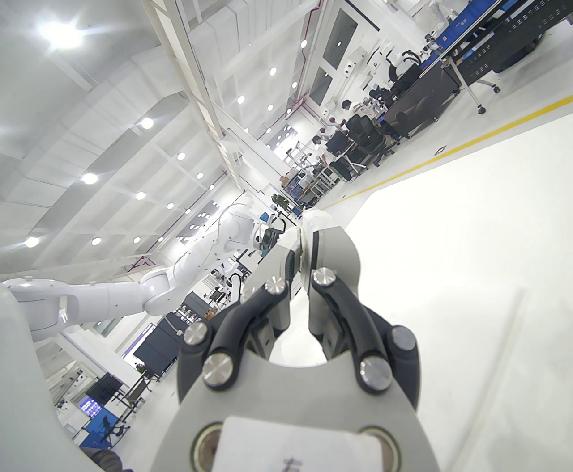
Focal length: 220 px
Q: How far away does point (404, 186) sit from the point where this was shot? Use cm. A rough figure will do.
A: ~62 cm
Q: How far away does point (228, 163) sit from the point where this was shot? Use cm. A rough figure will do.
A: ~620 cm
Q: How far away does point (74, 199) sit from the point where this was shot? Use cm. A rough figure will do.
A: ~333 cm
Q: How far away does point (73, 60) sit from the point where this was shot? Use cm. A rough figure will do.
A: ~216 cm
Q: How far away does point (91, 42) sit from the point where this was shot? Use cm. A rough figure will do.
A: ~219 cm
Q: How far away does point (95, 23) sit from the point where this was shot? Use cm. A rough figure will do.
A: ~209 cm
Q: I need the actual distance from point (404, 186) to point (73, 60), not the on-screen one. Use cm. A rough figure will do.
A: ~363 cm
